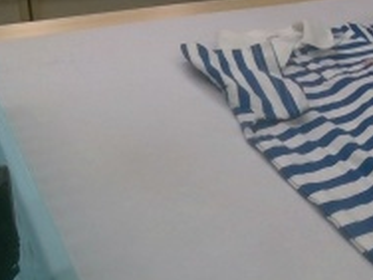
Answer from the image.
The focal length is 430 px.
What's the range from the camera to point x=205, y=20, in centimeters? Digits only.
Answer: 50.9
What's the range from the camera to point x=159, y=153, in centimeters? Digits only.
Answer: 29.1
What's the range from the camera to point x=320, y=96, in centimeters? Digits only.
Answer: 37.3
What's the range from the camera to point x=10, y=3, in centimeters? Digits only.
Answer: 142.4
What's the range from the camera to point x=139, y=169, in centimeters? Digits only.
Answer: 27.6
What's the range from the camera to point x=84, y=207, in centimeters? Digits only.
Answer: 24.4
